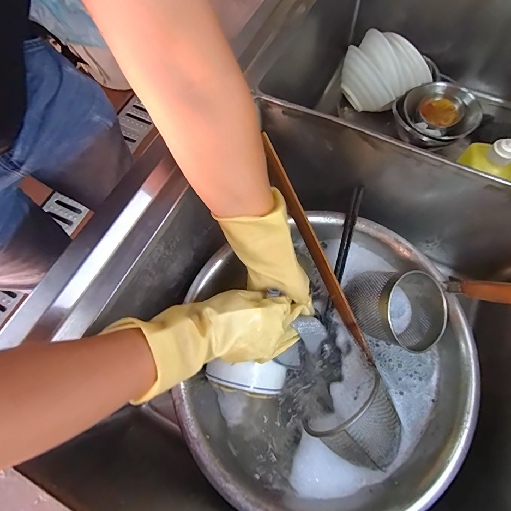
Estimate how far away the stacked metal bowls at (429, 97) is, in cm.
66.4
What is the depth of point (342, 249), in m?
0.517
